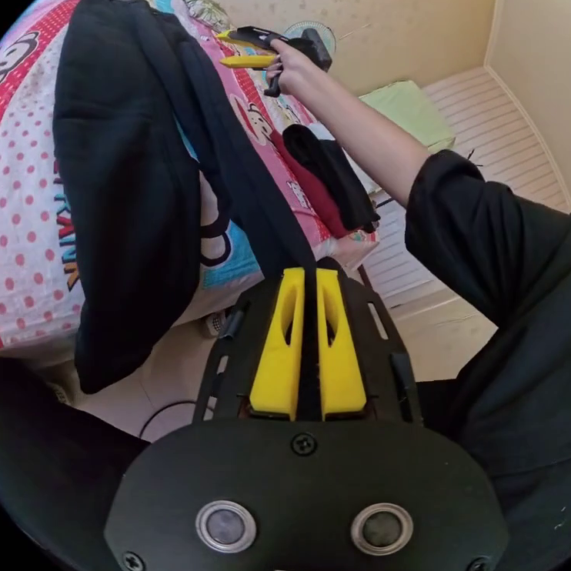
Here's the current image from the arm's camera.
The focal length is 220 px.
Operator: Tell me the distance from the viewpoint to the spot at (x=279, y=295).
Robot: The camera is 10.4cm from the spot at (x=279, y=295).
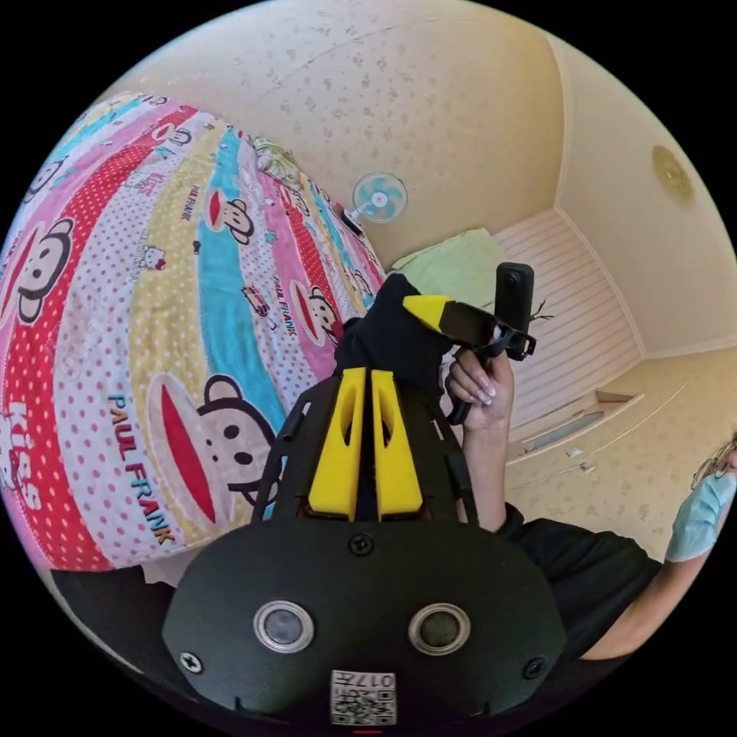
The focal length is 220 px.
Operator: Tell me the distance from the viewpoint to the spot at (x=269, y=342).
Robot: The camera is 36.3cm from the spot at (x=269, y=342).
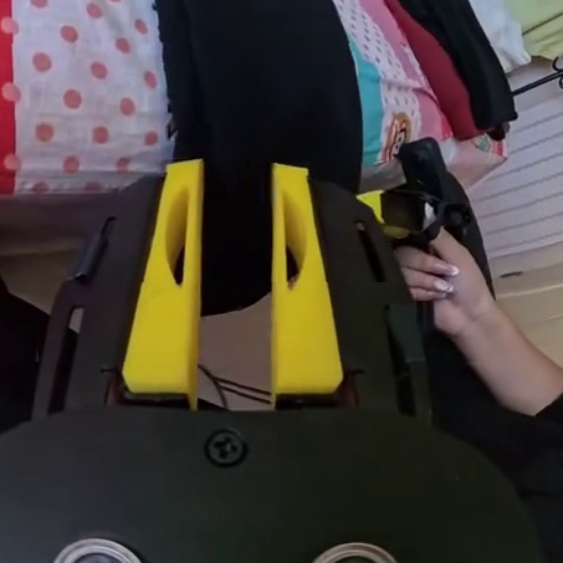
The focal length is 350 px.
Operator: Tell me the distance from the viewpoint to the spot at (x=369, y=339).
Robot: The camera is 7.8cm from the spot at (x=369, y=339).
